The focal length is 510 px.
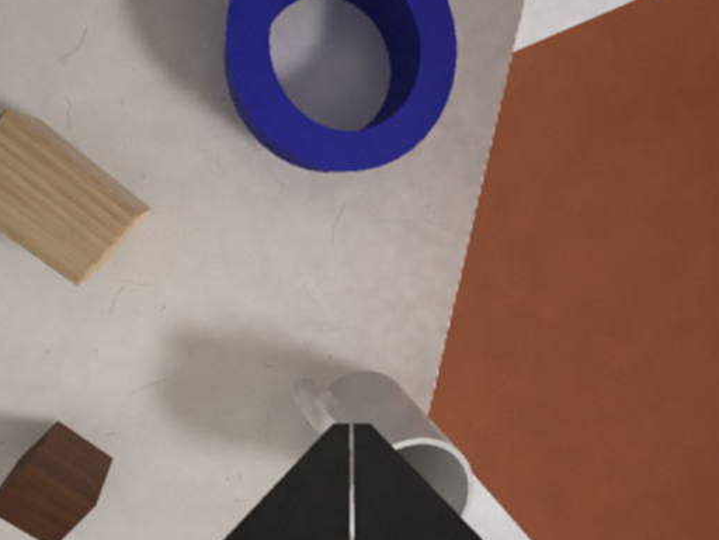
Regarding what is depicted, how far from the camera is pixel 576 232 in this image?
66.1 centimetres

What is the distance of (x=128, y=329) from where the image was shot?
29.2 cm

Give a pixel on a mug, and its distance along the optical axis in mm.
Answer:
(395, 423), 263 mm

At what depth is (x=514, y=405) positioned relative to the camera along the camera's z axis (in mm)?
720

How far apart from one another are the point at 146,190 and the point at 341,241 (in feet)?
0.378

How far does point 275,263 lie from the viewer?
0.309 metres

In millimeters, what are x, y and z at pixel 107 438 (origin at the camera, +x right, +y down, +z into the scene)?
(-151, 101, 299)

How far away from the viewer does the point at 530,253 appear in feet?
2.448

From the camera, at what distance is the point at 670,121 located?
0.552m

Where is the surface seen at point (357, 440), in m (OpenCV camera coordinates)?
(0.000, 0.040, 0.118)

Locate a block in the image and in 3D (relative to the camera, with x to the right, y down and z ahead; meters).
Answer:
(45, 196), at (-0.140, -0.033, 0.228)

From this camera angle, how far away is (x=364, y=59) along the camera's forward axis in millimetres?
304

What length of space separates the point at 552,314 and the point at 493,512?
73.0cm

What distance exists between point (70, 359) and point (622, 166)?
23.45 inches

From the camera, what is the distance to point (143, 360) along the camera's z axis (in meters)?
0.298

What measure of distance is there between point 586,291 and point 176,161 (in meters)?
0.518

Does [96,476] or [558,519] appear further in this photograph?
[558,519]
